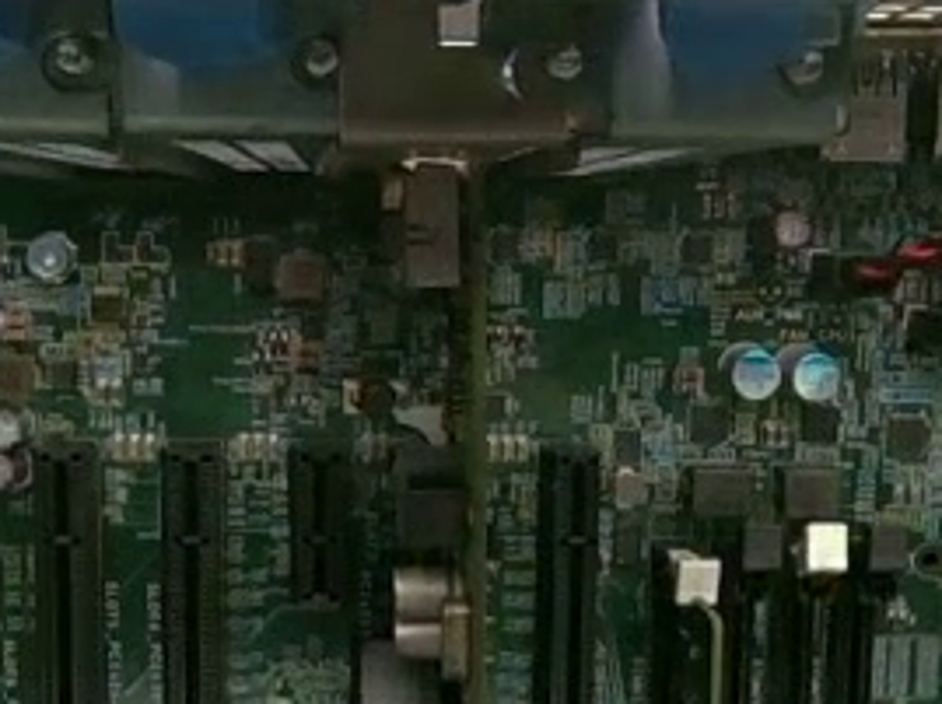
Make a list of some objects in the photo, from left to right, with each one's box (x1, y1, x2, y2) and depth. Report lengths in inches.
black memory slot: [287, 445, 354, 602]; 8.7 in
blue capacitor: [721, 343, 784, 403]; 8.7 in
blue capacitor: [791, 350, 840, 403]; 8.8 in

